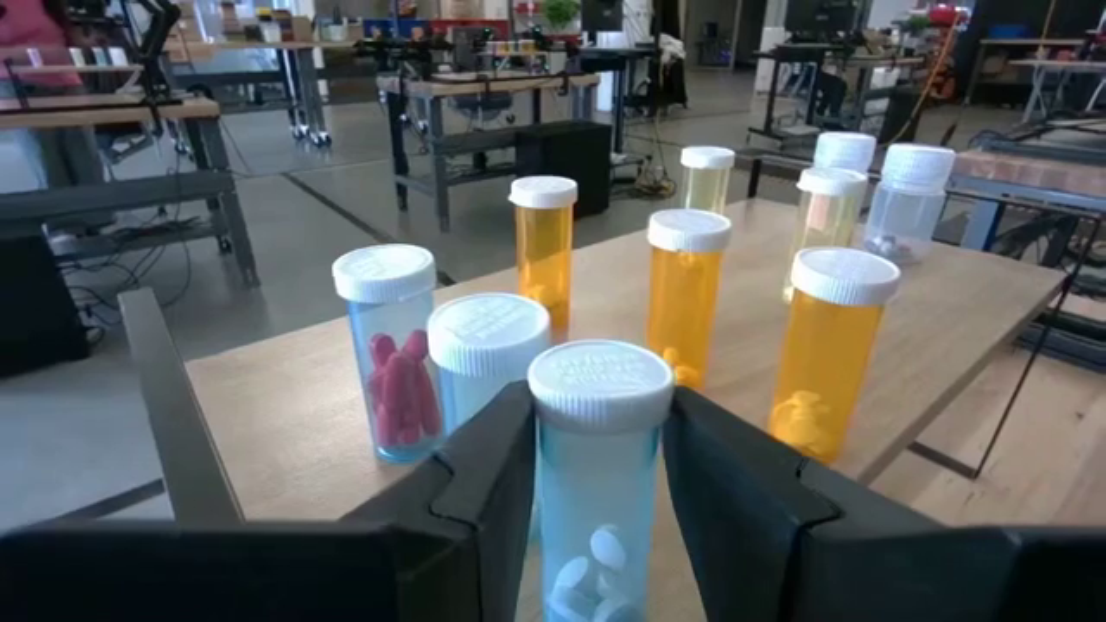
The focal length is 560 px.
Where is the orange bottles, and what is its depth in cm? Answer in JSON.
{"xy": [688, 296], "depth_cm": 18.9}
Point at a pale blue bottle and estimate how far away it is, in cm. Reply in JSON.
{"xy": [602, 453], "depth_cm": 9.5}
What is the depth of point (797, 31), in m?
4.862
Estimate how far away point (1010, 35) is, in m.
4.958
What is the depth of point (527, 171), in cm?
346.3
